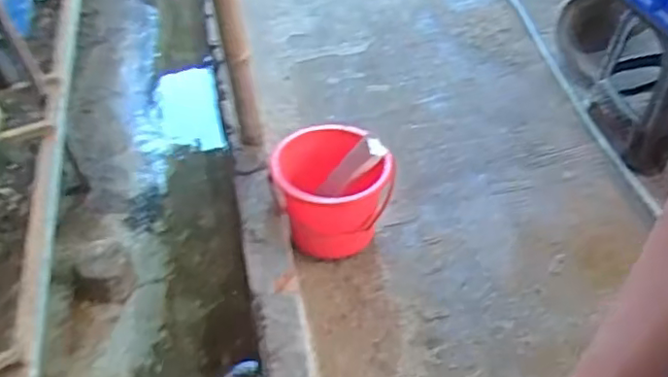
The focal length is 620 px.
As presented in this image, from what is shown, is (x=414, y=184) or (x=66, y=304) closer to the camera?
(x=66, y=304)

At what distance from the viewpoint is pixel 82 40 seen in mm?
2465

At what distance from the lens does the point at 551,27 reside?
242.2cm

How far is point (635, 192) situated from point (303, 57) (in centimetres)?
124.9

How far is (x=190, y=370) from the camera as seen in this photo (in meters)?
1.464

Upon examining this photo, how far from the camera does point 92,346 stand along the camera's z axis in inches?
59.40

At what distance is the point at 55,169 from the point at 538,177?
1312 millimetres

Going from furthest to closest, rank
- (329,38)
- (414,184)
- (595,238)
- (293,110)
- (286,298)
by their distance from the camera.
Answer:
1. (329,38)
2. (293,110)
3. (414,184)
4. (595,238)
5. (286,298)

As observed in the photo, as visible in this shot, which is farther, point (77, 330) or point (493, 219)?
point (493, 219)

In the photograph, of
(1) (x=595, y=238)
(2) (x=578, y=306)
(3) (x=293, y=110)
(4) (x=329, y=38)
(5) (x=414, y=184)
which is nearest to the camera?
(2) (x=578, y=306)

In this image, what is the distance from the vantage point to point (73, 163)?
1.905 m

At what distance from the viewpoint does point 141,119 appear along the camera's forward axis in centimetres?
216.2

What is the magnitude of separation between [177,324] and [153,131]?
773 millimetres

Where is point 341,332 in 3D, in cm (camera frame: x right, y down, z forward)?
(1.7, 34.1, 147.4)

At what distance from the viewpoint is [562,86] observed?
2.087 meters

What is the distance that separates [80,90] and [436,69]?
1.272m

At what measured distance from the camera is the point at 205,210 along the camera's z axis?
1.846m

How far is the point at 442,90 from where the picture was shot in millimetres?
2153

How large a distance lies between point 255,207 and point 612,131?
109.1cm

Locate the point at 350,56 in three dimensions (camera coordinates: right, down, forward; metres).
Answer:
(0.061, -0.497, 2.358)

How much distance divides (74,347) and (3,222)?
534 millimetres

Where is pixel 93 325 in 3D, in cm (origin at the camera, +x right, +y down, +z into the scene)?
(-58.8, 33.4, 152.6)

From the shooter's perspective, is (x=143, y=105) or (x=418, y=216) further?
(x=143, y=105)
